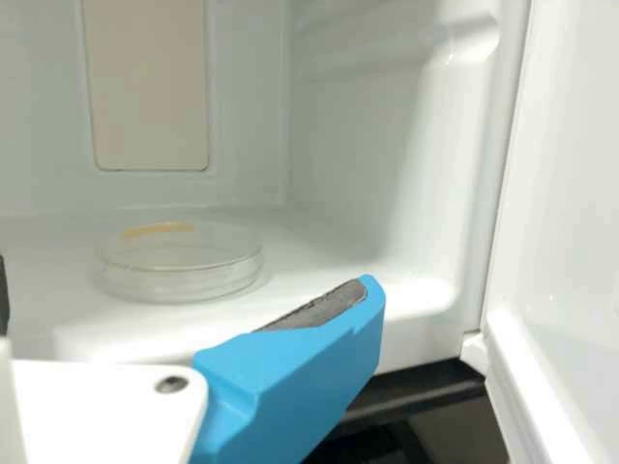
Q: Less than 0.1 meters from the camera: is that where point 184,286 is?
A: no
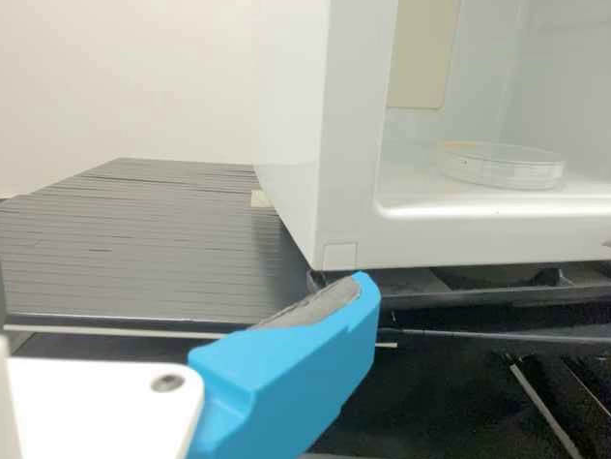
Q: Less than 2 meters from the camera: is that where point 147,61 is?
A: yes
